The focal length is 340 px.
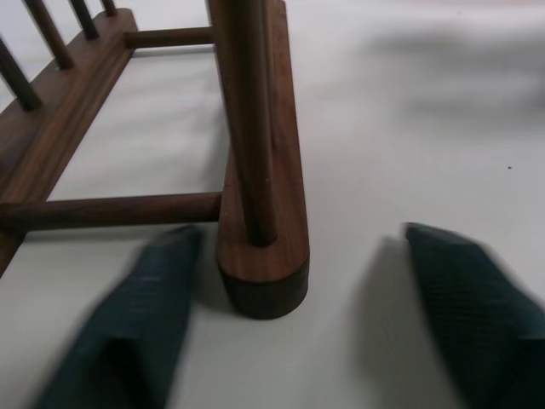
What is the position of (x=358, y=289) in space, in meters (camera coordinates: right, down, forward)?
(0.025, 0.025, 0.098)

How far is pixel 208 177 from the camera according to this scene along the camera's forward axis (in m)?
0.131

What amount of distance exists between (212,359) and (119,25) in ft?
0.706

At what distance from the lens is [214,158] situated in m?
0.139

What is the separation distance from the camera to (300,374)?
0.273 ft

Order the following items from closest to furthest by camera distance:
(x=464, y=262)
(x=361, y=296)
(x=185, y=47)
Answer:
(x=464, y=262) → (x=361, y=296) → (x=185, y=47)

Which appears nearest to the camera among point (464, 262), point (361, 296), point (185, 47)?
point (464, 262)

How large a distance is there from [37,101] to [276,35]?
0.370 ft

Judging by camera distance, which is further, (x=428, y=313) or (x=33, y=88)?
(x=33, y=88)

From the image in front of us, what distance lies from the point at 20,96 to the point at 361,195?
146 millimetres

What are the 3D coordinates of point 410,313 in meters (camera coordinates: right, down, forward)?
(0.038, 0.030, 0.092)

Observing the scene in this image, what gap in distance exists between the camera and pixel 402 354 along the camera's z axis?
8.5cm

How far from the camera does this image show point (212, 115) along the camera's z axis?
0.529 feet

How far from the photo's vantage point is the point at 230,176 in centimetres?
10.3

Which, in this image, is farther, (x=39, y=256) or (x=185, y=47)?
(x=185, y=47)

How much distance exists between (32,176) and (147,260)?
0.080 metres

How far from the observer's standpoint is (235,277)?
79 mm

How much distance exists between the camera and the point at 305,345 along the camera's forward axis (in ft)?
0.290

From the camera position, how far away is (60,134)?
0.460ft

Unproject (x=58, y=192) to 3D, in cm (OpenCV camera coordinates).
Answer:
(-8.6, -0.5, 13.3)

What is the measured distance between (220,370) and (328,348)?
28 mm

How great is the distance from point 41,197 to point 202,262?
73 mm

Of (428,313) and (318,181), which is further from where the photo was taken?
(318,181)
